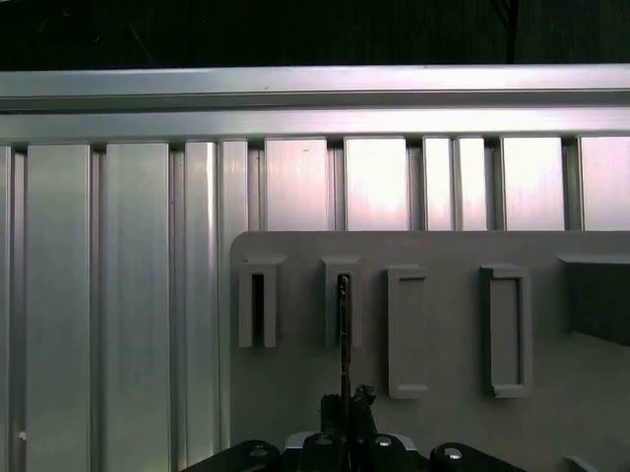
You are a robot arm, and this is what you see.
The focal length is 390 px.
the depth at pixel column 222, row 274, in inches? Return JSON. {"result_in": 8}
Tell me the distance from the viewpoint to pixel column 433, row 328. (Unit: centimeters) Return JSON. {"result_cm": 19}
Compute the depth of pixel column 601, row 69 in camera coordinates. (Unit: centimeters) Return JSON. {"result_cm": 20}
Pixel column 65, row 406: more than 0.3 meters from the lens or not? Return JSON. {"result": false}
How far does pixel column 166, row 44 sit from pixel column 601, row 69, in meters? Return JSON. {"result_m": 1.05}
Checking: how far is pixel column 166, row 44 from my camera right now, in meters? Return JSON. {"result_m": 1.01}
